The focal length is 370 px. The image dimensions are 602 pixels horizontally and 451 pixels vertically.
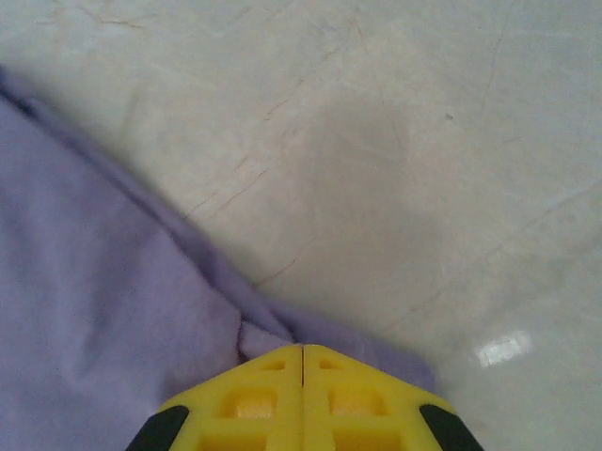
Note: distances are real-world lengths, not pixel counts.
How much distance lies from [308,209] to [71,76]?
84mm

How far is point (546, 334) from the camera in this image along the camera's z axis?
109mm

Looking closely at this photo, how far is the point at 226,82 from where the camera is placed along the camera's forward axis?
0.106 meters

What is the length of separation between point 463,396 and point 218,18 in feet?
0.448

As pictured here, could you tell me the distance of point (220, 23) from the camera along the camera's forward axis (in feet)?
0.338

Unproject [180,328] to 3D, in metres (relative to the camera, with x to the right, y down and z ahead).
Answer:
(-0.036, 0.032, 0.115)

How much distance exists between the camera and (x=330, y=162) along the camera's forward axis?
0.107m

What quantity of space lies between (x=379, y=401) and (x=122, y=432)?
0.327 ft

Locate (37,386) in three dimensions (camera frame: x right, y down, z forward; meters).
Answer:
(-0.087, 0.054, 0.123)

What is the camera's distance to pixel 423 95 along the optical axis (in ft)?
0.326

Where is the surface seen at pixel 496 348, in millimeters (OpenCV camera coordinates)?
(61, 37, 112)

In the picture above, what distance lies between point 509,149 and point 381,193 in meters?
0.036

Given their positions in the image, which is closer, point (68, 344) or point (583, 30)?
point (583, 30)

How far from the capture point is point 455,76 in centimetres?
9.7

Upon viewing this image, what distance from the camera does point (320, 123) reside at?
105 millimetres

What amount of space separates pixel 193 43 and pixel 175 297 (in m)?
0.076

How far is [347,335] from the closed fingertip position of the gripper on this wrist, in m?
0.026

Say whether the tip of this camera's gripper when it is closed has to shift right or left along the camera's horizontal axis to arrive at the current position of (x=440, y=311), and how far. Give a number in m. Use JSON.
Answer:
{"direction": "right", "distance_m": 0.042}

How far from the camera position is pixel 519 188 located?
3.98 inches

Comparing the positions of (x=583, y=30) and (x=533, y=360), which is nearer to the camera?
(x=583, y=30)

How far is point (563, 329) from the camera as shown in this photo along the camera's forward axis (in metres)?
0.108

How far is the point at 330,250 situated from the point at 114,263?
67mm

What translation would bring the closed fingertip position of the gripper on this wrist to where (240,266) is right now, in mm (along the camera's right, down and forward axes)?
(-19, -22, 26)

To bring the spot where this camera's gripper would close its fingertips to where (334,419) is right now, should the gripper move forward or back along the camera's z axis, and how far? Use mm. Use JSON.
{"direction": "back", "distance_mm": 34}
